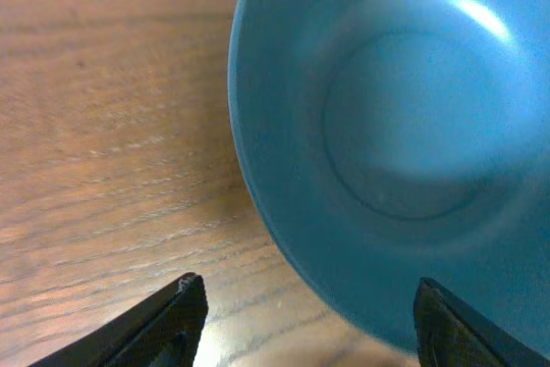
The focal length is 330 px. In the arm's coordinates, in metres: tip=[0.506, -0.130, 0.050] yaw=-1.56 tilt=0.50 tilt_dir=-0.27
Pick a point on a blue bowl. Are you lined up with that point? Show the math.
Blue bowl: at (434, 112)
Where the gripper would land: (286, 263)
Offset right in the picture ≈ 0.073 m
Offset up in the picture ≈ 0.074 m
Picture right, in the arm's axes = (cos(yaw), sin(yaw)) = (cos(-1.56), sin(-1.56)) = (0.011, -1.000)
Picture up, in the arm's axes = (-sin(yaw), cos(yaw)) = (1.000, 0.011)
Move = offset right × picture right + offset up × picture up = 0.073 × (0.011, -1.000) + 0.074 × (1.000, 0.011) = (0.075, -0.072) m
Target = tip + move = (0.506, -0.130) + (0.075, -0.072) = (0.581, -0.202) m
Length of the move = √(0.075² + (-0.072)²) = 0.104 m
Lined up (within 0.02 m)? 0.104 ≥ 0.02, so no
